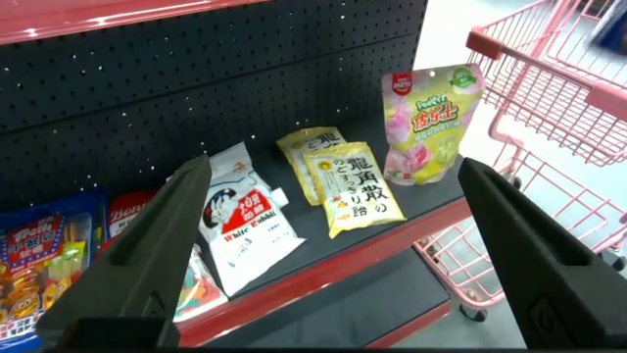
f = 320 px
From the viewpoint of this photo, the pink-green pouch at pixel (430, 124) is 529 mm away.
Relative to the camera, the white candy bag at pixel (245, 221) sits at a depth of 493 mm.
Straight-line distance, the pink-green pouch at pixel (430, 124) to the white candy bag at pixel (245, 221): 338 mm.
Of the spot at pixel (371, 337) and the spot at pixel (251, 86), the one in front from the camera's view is the spot at pixel (251, 86).
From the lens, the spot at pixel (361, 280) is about 888 mm away.
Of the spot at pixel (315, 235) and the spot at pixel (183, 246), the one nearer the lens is the spot at pixel (183, 246).
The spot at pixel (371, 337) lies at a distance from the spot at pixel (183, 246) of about 815 mm.
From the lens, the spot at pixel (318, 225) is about 530 mm away.
